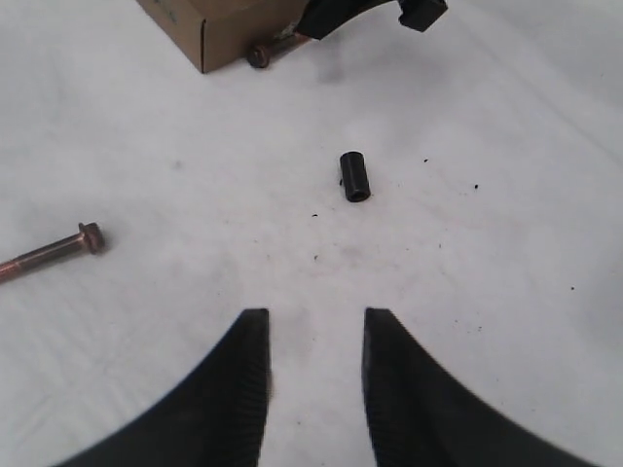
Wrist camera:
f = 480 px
Question: Let's figure out how wide the loose black sleeve is. [inches]
Answer: Around 0.7 in

Question: What is the true length of the loose black sleeve, not its size in pixels? [inches]
Answer: Around 1.4 in

